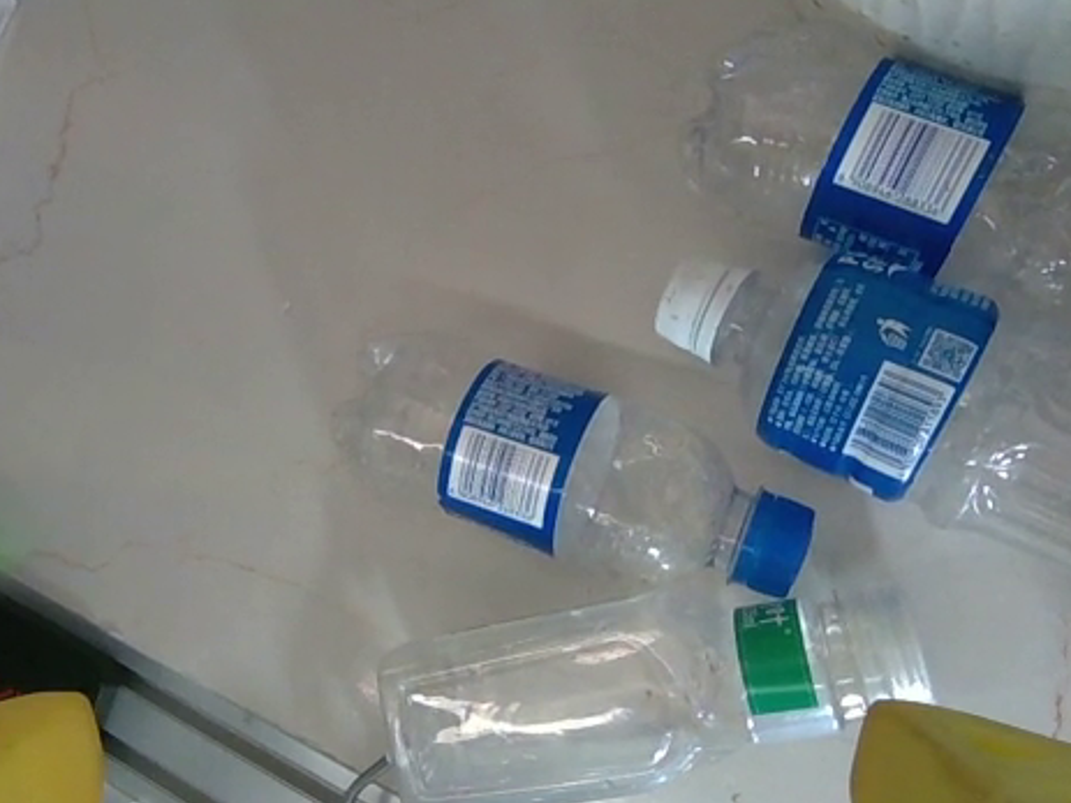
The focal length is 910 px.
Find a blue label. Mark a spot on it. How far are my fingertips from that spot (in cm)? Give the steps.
Where the fingertips would meet: at (478, 744), depth ≈ 9.4 cm
Blue label: at (889, 343), depth ≈ 23.8 cm
Ahead = object depth - fingertip depth = 23.8 - 9.4 = 14.4 cm
Right of the fingertips ≈ 11.0 cm
Down from the fingertips ≈ -5.3 cm
Straight-line distance = √(ahead² + right² + down²) = √(14.4² + 11.0² + (-5.3)²) = 18.9 cm
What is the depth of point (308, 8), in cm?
40.5
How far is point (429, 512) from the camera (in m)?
0.352
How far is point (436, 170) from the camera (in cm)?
36.9
